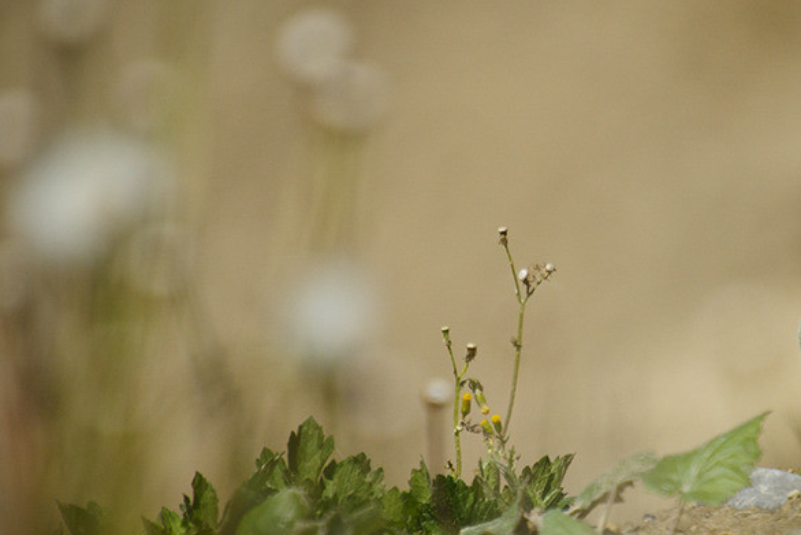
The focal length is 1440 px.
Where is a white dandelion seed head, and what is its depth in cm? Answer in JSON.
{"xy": [86, 196], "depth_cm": 45.4}
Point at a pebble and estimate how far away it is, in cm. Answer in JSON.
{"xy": [770, 489], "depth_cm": 67.4}
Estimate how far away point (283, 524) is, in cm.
52.9
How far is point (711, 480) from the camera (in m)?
0.512
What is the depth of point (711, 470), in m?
0.517
